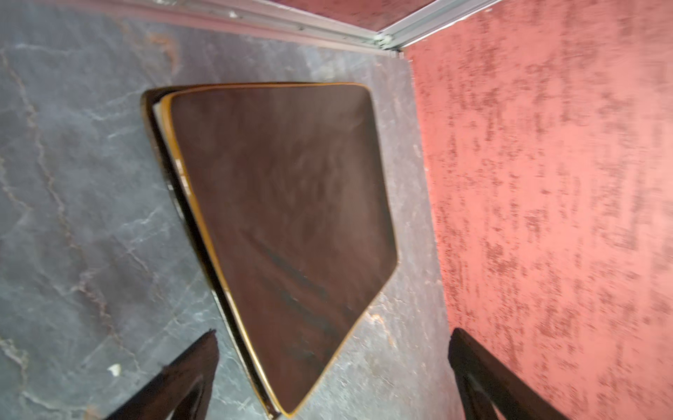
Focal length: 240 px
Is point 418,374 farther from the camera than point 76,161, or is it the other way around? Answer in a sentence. It's point 418,374.
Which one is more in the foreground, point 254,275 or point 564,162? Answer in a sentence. Point 254,275 is the nearer one.
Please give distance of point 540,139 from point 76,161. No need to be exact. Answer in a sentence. I get 53 centimeters.
